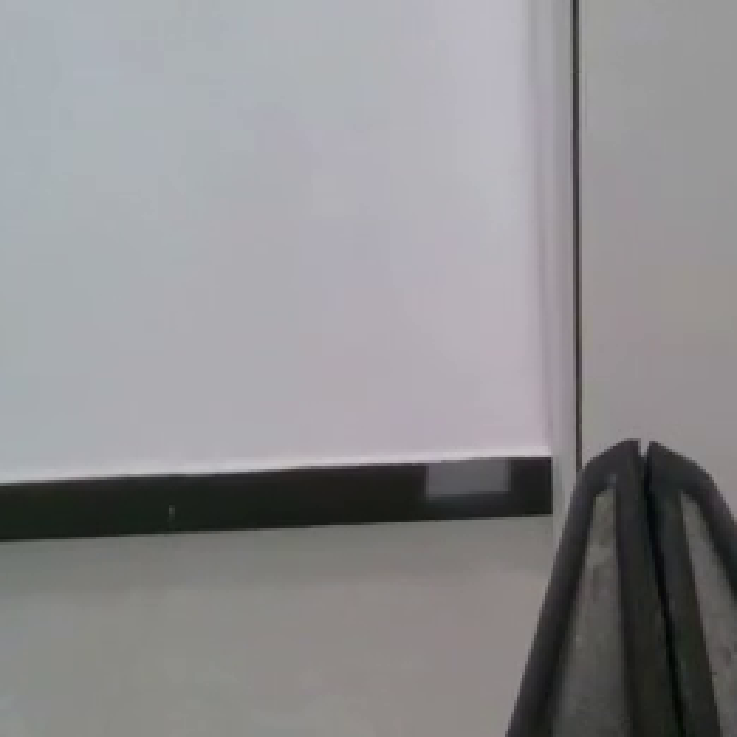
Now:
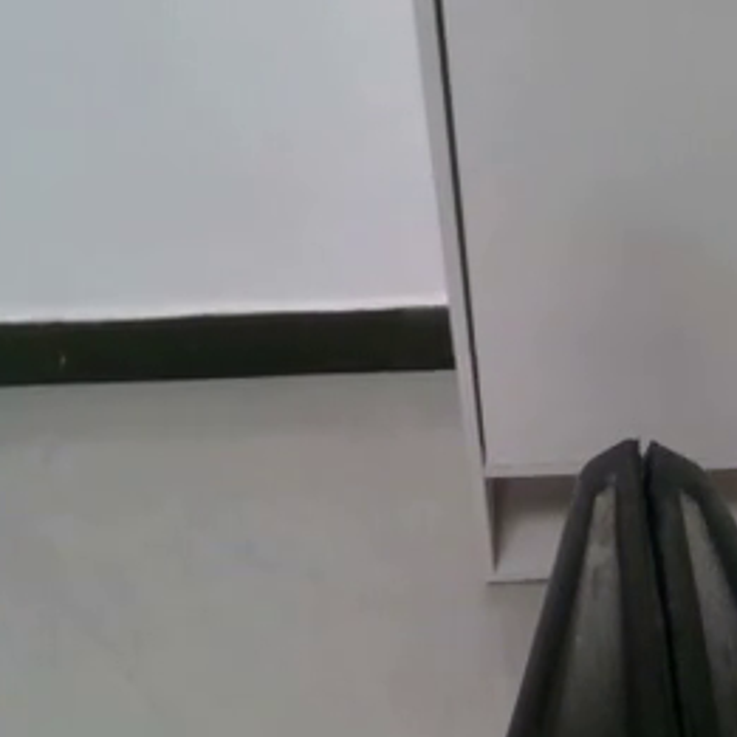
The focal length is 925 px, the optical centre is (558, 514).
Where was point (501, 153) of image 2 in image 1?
[624, 307]
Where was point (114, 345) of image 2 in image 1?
[225, 495]
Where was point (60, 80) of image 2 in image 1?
[213, 267]
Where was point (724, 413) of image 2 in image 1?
out of view
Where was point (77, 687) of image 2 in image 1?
out of view
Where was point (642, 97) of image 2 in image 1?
out of view
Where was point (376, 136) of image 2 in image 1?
[476, 310]
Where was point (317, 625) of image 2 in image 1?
out of view
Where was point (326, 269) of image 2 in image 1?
[421, 425]
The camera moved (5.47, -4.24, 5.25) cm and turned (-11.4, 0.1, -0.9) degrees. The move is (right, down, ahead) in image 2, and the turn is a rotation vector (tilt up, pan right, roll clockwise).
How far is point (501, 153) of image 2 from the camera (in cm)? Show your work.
Match in image 1: (624, 307)
Lens distortion: small
Corrected for the turn = (624, 307) rotated by (11.4, -0.1, 0.9) degrees = (632, 103)
Disparity in x = 632 - 501 = 131 px
Pixels from centre = 632 - 558 = 74 px
Depth = (focal length * move right - pixels from centre * move ahead) / disparity = (925 * 5.47 - 74 * 5.25) / 131 = (5059.75 - 388.5) / 131 = 4671.25 / 131 = 35.7 cm
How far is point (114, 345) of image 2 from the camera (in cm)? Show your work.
Match in image 1: (225, 495)
Lens distortion: small
Corrected for the turn = (225, 495) rotated by (11.4, -0.1, 0.9) degrees = (217, 302)
Disparity in x = 217 - 114 = 103 px
Pixels from centre = 217 - 558 = -341 px
Depth = (focal length * move right - pixels from centre * move ahead) / disparity = (925 * 5.47 - (-341) * 5.25) / 103 = (5059.75 - (-1790.25)) / 103 = 6850 / 103 = 66.5 cm
